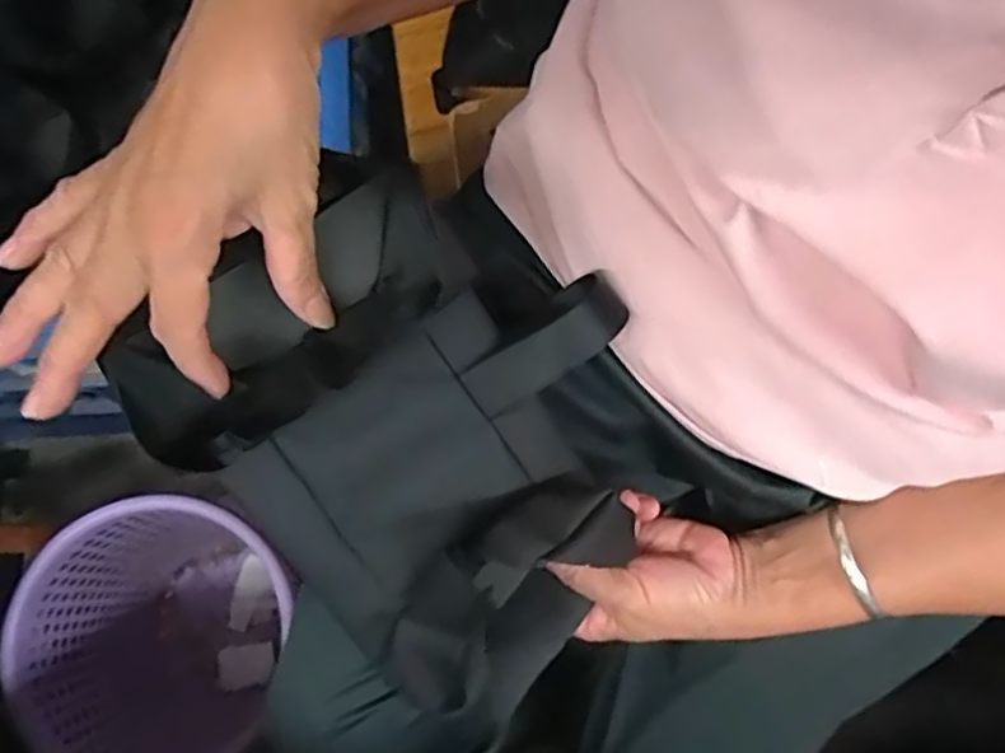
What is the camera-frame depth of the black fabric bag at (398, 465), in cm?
35.6
